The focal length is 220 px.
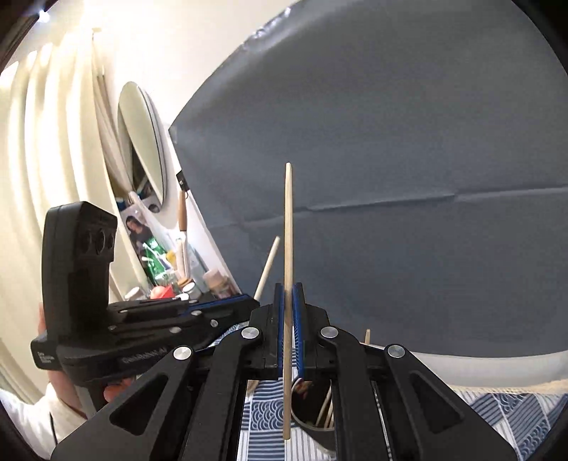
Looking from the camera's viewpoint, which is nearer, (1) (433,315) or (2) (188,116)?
(1) (433,315)

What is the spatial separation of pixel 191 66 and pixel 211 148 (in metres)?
0.206

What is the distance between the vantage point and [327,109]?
0.770 feet

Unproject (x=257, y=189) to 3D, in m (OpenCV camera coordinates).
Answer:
(-0.045, -0.085, 0.385)

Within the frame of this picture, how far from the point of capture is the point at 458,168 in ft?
0.551

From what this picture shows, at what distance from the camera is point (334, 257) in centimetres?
34.5

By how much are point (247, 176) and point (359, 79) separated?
25.7cm

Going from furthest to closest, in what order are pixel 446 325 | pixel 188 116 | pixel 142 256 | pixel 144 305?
pixel 142 256 → pixel 188 116 → pixel 446 325 → pixel 144 305

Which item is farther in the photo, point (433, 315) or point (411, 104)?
point (433, 315)

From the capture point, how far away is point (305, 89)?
237 millimetres

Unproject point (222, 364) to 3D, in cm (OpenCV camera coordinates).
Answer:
(-1.9, 4.0, 5.7)

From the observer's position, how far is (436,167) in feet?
0.610

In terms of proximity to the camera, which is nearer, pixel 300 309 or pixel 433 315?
pixel 300 309

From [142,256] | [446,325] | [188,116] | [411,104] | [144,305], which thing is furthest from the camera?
[142,256]

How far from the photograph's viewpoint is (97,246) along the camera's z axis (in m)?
0.114

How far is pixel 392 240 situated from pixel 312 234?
0.130 metres

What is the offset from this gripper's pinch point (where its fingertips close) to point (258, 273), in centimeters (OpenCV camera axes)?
(-6.2, 5.7, 40.5)

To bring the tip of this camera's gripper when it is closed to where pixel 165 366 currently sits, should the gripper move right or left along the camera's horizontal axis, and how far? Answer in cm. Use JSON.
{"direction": "left", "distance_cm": 3.8}

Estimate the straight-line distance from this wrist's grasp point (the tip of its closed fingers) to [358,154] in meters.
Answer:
0.198

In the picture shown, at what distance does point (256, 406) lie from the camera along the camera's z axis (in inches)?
13.75

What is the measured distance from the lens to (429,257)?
0.237 m

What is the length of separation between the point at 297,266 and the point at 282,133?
0.242m

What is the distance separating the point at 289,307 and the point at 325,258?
0.828 ft

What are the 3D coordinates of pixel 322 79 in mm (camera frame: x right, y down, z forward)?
(49, -193, 216)

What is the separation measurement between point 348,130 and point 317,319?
228 millimetres

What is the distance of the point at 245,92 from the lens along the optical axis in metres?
0.295

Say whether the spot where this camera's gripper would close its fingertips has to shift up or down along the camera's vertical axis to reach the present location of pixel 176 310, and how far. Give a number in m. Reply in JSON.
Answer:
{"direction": "down", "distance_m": 0.025}
